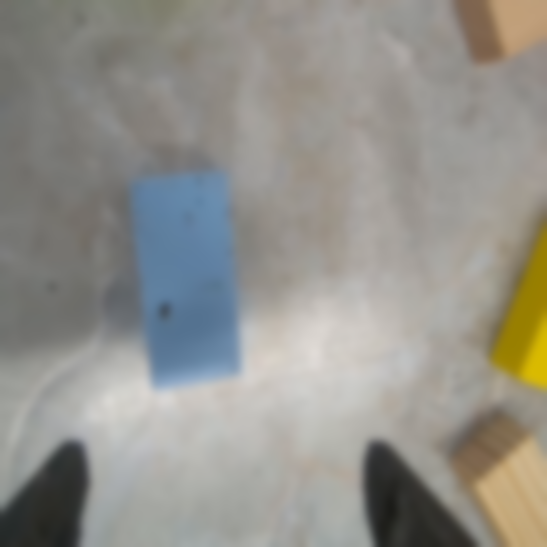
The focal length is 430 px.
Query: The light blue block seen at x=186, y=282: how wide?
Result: 0.028 m
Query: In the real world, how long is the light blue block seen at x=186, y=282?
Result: 0.059 m
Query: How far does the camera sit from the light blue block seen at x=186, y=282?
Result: 0.128 m
